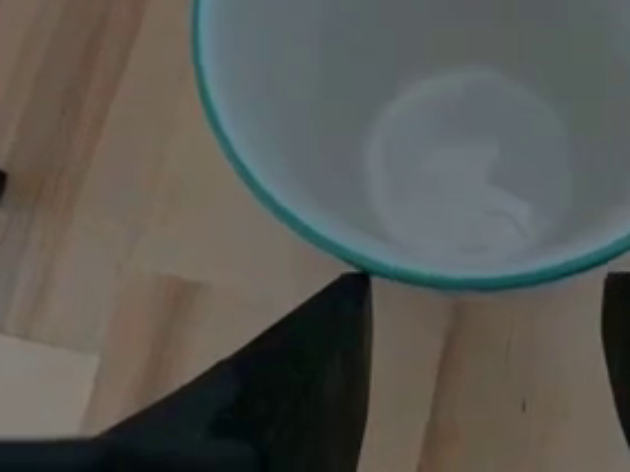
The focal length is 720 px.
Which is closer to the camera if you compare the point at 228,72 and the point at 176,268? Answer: point at 228,72
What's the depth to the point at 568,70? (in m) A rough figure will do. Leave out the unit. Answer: 0.16
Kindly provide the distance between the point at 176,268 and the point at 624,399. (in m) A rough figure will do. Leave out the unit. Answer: 0.15
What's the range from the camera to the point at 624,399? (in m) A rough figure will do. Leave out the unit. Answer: 0.09
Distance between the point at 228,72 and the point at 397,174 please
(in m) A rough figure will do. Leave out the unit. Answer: 0.08
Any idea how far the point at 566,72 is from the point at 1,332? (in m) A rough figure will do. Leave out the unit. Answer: 0.17
